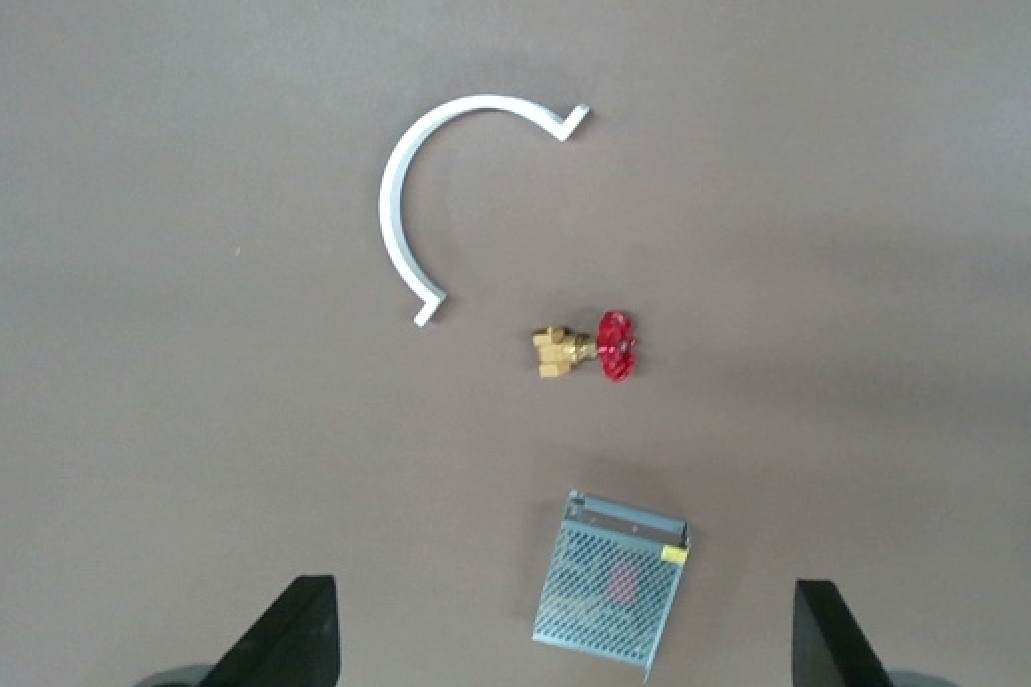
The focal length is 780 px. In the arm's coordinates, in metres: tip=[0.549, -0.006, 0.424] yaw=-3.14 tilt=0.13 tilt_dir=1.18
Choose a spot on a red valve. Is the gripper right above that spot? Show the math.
Red valve: at (618, 342)
Spot straight below the gripper: (627, 296)
Error right in the image ≈ -0.006 m
Error up in the image ≈ -0.026 m
Image right, in the arm's axes = (cos(yaw), sin(yaw)) = (cos(-3.14), sin(-3.14)) = (-1.000, -0.002)
Image up, in the arm's axes = (-sin(yaw), cos(yaw)) = (0.002, -1.000)
Move = error right × image right + error up × image up = -0.006 × (-1.000, -0.002) + (-0.026) × (0.002, -1.000) = (0.006, 0.026) m
New position = tip + move = (0.549, -0.006) + (0.006, 0.026) = (0.555, 0.020) m
Length of the move = √(0.006² + 0.026²) = 0.027 m
Lined up (within 0.02 m)? 0.027 ≥ 0.02, so no
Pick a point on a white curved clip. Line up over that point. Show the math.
White curved clip: at (476, 102)
Spot straight below the gripper: (627, 296)
Error right in the image ≈ -0.104 m
Error up in the image ≈ 0.143 m
Image right, in the arm's axes = (cos(yaw), sin(yaw)) = (cos(-3.14), sin(-3.14)) = (-1.000, -0.002)
Image up, in the arm's axes = (-sin(yaw), cos(yaw)) = (0.002, -1.000)
Move = error right × image right + error up × image up = -0.104 × (-1.000, -0.002) + 0.143 × (0.002, -1.000) = (0.104, -0.143) m
New position = tip + move = (0.549, -0.006) + (0.104, -0.143) = (0.653, -0.149) m
Length of the move = √(0.104² + (-0.143)²) = 0.177 m
Lined up before the move (within 0.02 m)? 0.177 ≥ 0.02, so no
